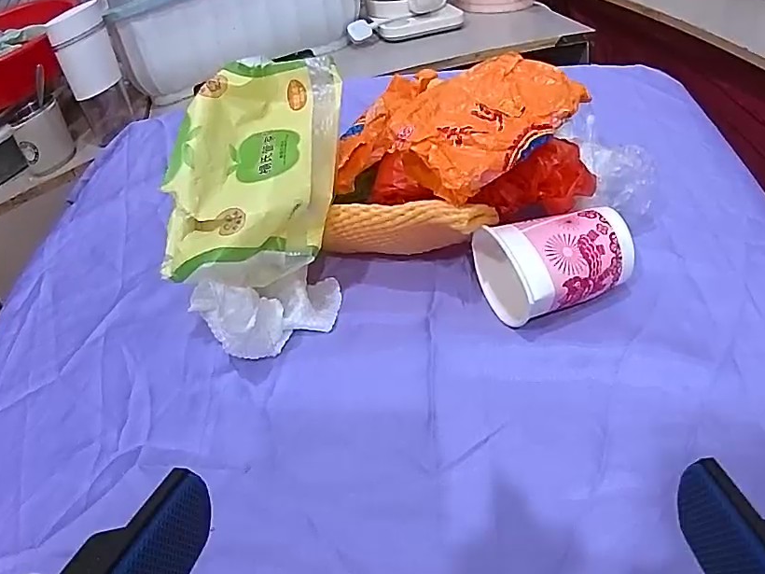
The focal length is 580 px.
Question: Does this frame include the yellow-green wipes pack? Reply YES or NO.
Answer: YES.

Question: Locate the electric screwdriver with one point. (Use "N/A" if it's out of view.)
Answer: N/A

Question: Point to a crumpled white tissue, then give the depth in cm. (Use "N/A" if it's out of view.)
Answer: 266,315, 33.6 cm

Question: Find an orange wrapper. Give the pixel, then the depth in cm. (Use "N/A" if it's out of view.)
Answer: 466,128, 34.4 cm

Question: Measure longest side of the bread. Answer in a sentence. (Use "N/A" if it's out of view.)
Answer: N/A

Question: Locate a pink paper cup and estimate the distance from the camera (cm). (Use "N/A" if it's out of view.)
Answer: 555,263, 31.7 cm

